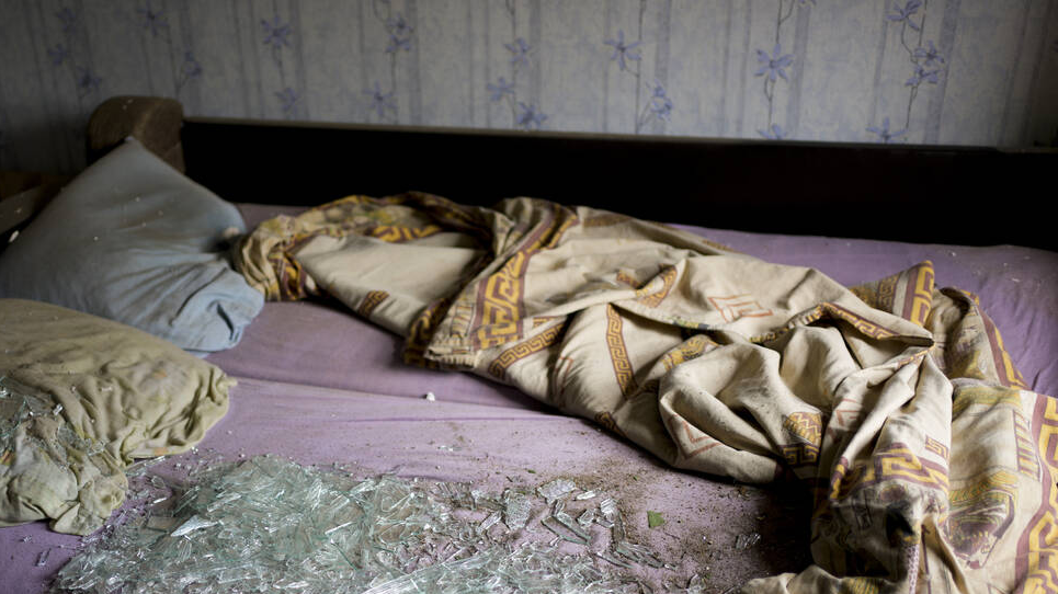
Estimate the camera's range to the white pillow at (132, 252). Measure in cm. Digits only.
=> 261.6
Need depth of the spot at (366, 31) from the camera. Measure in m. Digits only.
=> 3.013
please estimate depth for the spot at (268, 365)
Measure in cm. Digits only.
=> 251.7
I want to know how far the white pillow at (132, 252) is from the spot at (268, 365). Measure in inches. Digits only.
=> 12.5
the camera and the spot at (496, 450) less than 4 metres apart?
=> Yes.
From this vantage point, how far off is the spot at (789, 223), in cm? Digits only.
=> 279.9
